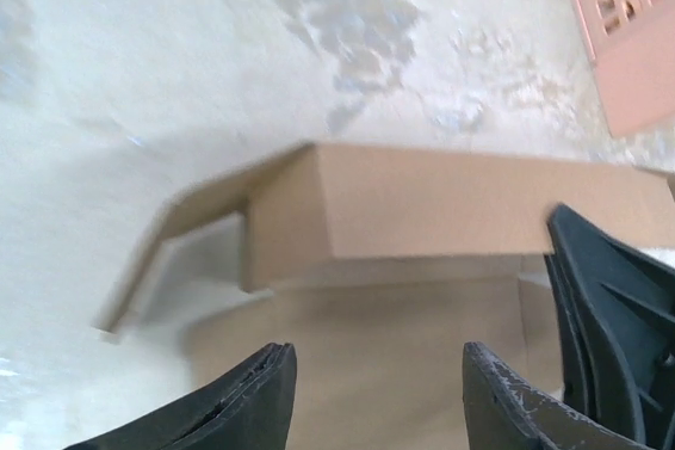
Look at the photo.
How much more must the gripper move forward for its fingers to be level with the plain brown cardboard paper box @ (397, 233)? 61 millimeters
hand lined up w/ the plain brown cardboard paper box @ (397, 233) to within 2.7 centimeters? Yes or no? yes
